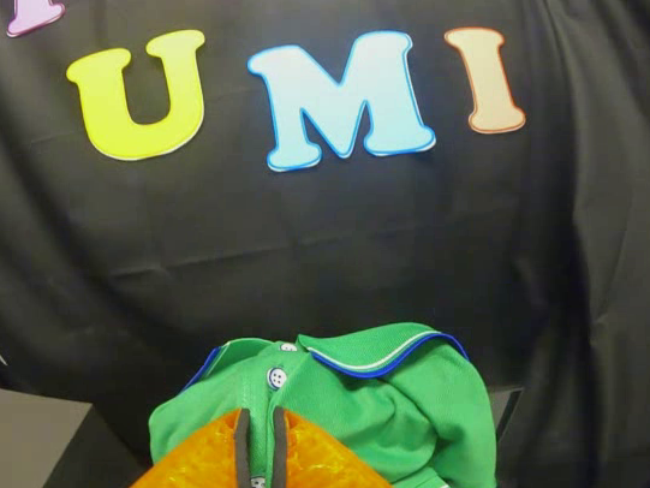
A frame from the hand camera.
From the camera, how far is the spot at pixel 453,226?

91.4 centimetres

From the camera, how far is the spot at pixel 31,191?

74.1 centimetres

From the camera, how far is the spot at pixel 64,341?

85.5 centimetres

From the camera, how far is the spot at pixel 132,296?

87.6 centimetres

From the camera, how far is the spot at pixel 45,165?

73.5 centimetres

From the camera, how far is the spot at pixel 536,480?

87.3 centimetres

